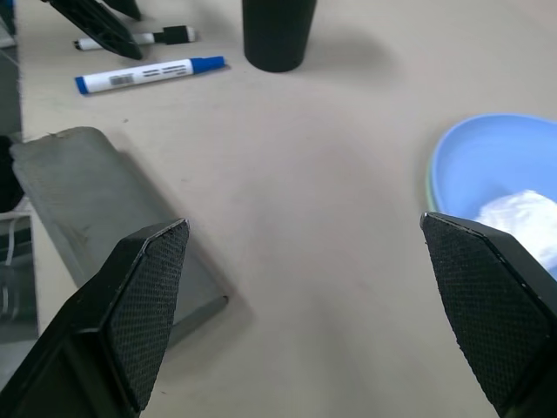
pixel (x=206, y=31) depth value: 34.4 cm
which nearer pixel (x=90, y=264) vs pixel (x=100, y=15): Pixel (x=90, y=264)
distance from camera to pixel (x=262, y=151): 26.4 cm
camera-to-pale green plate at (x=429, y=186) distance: 23.9 cm
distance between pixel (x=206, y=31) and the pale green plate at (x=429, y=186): 26.2 cm
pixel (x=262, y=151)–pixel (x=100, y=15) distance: 15.9 cm
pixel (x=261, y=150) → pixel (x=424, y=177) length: 12.4 cm
